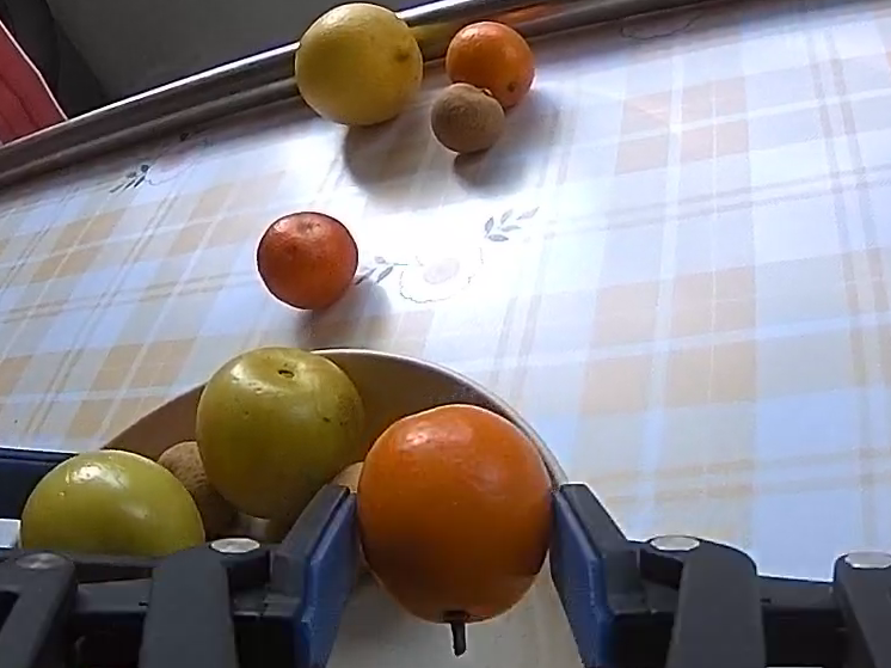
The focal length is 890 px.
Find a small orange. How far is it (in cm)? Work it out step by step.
Position in the image: (490, 55)
Edge pixels: (451, 39), (531, 79)
Apparent span = sqrt((531 - 451)^2 + (79 - 39)^2) = 89 px
Physical span ≈ 3.7 cm
Distance = focal length * physical span / apparent span = 890 * 3.7 / 89 = 37.0 cm
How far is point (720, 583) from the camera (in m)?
0.086
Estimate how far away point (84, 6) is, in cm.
164.9
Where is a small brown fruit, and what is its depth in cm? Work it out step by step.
Position in the image: (464, 120)
Edge pixels: (436, 99), (497, 140)
Apparent span = sqrt((497 - 436)^2 + (140 - 99)^2) = 73 px
Physical span ≈ 2.9 cm
Distance = focal length * physical span / apparent span = 890 * 2.9 / 73 = 35.4 cm
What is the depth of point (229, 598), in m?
0.095
